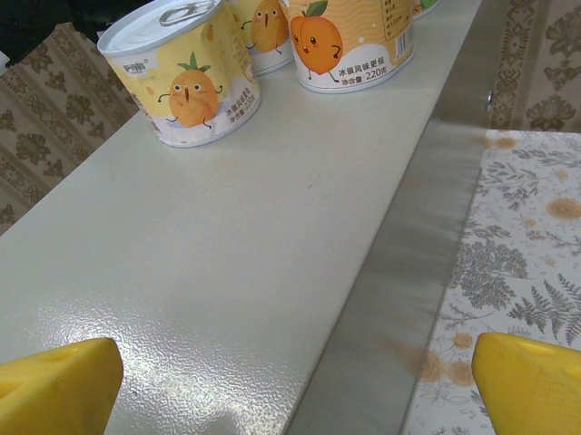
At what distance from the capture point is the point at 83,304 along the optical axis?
0.154m

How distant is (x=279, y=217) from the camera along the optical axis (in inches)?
6.13

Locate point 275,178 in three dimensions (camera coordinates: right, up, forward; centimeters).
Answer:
(-0.9, 1.9, 17.3)

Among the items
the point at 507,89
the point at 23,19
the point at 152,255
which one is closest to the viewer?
the point at 152,255

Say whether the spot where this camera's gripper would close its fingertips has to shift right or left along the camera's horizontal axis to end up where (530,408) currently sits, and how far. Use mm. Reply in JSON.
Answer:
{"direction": "right", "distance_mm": 48}

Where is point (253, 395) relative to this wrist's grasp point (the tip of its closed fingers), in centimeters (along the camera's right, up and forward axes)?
(-1.3, -2.0, 1.6)

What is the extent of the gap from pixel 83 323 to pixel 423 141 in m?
0.172

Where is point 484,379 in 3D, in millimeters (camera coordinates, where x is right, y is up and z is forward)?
(49, -41, 89)

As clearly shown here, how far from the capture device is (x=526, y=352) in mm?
76

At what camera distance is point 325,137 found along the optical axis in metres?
0.183

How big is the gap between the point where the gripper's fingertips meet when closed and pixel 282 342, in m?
0.026

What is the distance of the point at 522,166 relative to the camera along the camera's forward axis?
56.4cm

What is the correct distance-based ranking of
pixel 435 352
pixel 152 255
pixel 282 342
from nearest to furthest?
pixel 282 342 < pixel 152 255 < pixel 435 352

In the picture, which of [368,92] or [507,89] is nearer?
[368,92]

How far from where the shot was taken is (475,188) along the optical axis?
551 mm

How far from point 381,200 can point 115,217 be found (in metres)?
0.138

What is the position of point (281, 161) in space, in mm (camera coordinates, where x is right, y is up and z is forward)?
(-6, 28, 180)

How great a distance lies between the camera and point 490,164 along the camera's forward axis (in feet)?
1.917

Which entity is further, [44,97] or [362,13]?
[44,97]

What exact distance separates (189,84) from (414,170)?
0.402 ft

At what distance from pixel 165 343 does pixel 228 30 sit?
16.0cm

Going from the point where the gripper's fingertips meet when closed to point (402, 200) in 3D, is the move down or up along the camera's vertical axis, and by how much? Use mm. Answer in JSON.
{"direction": "up", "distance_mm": 43}

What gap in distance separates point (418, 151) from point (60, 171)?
2.929 ft

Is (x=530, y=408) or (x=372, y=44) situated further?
(x=372, y=44)

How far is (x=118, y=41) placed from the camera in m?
0.193

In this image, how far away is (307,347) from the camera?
0.114m

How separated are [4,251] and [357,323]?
7.78 inches
